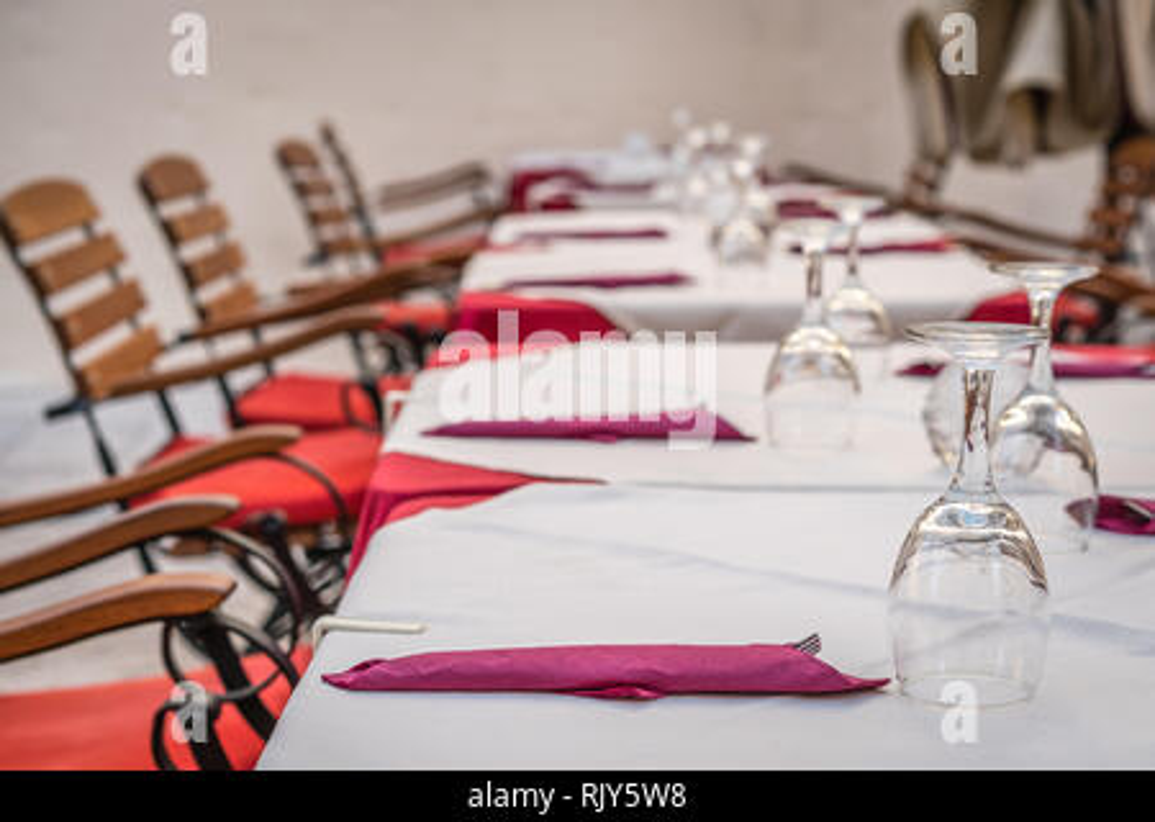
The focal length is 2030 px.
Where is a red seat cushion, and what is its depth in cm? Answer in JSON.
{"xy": [286, 479], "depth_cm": 228.7}
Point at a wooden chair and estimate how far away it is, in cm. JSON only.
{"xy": [255, 314], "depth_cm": 271.4}
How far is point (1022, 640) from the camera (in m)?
1.298
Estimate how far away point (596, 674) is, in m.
1.327
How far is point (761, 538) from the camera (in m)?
1.539
